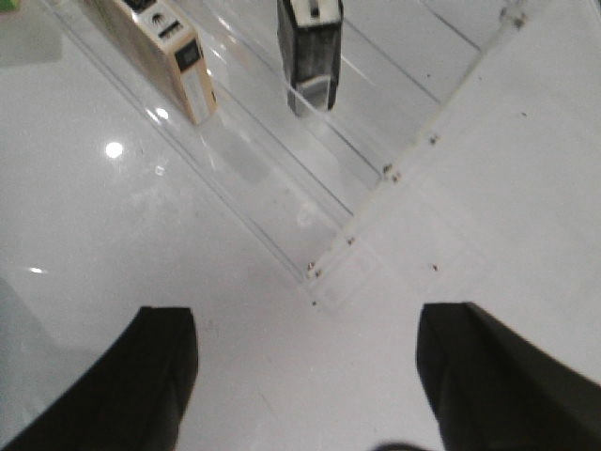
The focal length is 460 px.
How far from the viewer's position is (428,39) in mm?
384

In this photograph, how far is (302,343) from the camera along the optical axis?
0.306m

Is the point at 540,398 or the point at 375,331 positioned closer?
the point at 540,398

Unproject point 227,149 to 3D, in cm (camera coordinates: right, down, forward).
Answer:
(-5.3, -4.9, 34.9)

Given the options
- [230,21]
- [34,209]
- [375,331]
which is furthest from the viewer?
[230,21]

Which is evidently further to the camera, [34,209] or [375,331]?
[34,209]

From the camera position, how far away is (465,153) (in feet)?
1.155

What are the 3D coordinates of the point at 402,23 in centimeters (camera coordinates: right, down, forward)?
(8.8, -15.9, 38.8)

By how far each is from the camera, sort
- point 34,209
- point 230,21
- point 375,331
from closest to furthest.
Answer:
point 375,331 → point 34,209 → point 230,21

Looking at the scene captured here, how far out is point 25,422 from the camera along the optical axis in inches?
11.38

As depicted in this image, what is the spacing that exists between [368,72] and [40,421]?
347 mm

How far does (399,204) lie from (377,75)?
11.0 cm

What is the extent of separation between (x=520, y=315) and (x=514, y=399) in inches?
10.35

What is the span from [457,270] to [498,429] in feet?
0.857

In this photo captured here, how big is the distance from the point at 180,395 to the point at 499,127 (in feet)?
1.100

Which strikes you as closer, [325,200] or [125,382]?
[125,382]

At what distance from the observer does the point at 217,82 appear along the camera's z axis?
36.7 centimetres

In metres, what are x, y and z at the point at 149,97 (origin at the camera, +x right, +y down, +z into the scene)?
(-0.114, -0.091, 0.360)

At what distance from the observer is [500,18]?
39.2cm

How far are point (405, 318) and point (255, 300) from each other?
0.333ft

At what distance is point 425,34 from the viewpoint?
15.18 inches

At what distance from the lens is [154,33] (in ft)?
0.894

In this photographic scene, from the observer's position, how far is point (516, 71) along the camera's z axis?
376mm
